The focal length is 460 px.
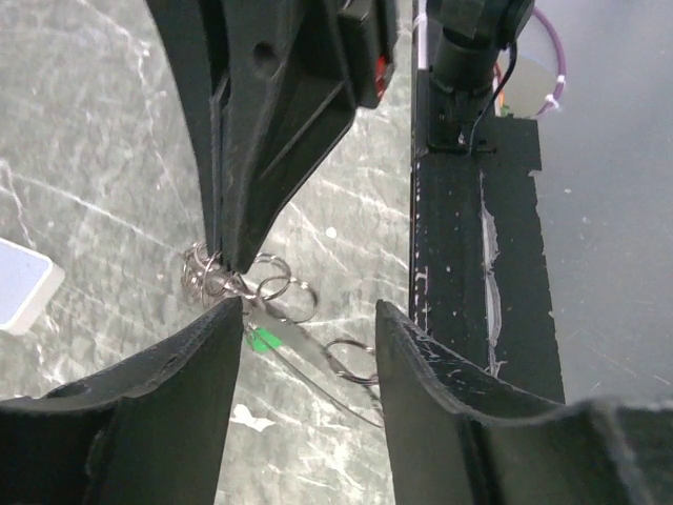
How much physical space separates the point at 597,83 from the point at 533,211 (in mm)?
193

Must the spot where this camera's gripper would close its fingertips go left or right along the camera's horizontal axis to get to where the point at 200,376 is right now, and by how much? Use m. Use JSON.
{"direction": "left", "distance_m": 0.022}

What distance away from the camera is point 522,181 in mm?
441

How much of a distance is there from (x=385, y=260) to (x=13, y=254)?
1.090ft

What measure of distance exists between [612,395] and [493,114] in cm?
28.8

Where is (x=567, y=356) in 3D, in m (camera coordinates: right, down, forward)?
(0.186, 0.083, 0.366)

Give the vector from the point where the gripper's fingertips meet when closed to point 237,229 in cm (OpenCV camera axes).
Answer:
(-2.5, -2.6, 0.7)

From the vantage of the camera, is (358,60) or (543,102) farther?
(543,102)

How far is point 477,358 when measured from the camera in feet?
1.205

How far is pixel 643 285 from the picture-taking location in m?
0.393

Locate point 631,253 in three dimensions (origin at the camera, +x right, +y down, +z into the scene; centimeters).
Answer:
(26.3, 0.1, 40.7)

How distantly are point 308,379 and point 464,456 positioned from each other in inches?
12.39

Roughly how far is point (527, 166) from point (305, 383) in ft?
0.975

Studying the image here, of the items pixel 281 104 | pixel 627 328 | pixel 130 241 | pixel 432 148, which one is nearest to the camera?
pixel 281 104

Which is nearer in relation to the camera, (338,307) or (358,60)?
(358,60)

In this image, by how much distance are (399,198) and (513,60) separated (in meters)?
0.159

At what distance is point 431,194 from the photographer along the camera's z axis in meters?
0.440

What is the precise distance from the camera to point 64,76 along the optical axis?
524 millimetres

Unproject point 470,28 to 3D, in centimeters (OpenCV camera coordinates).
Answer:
(11.6, -19.3, 39.4)

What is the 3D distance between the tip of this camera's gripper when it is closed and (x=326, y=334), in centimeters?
23.7

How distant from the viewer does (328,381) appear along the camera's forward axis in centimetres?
36.4

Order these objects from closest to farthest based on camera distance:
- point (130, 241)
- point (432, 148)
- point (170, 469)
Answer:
point (170, 469) → point (130, 241) → point (432, 148)

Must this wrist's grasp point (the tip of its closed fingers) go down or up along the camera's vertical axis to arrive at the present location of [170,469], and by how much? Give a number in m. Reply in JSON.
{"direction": "down", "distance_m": 0.023}

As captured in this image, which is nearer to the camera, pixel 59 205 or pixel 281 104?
pixel 281 104

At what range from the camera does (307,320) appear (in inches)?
15.21

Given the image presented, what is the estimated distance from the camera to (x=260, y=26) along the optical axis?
118 mm

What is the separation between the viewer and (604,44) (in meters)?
0.527
